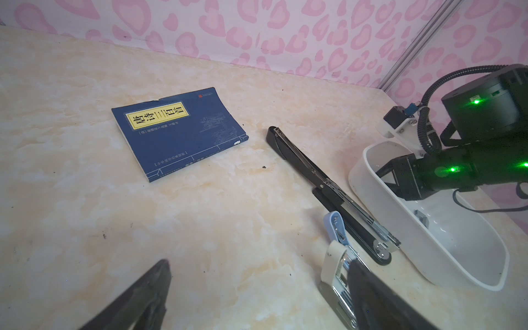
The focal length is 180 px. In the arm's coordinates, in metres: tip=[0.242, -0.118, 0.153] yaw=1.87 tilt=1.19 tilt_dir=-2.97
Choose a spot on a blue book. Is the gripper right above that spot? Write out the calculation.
Blue book: pixel (176, 129)
Spot straight below the gripper: (215, 304)
Offset right in the image ~ -0.096 m
Offset up in the image ~ 0.222 m
Image right, in the arm's axes = (cos(yaw), sin(yaw)) = (cos(1.87), sin(1.87)) = (-0.295, 0.956)
Image up, in the arm's axes = (-sin(yaw), cos(yaw)) = (-0.956, -0.295)
Move = offset right * image right + offset up * image up = -0.096 * (-0.295, 0.956) + 0.222 * (-0.956, -0.295) = (-0.184, -0.157) m
Goal = tip + move = (0.242, -0.118) + (-0.184, -0.157) = (0.058, -0.275) m
Length of the move = sqrt((-0.184)**2 + (-0.157)**2) = 0.242 m
Lined up (within 0.02 m)? 0.242 >= 0.02, so no
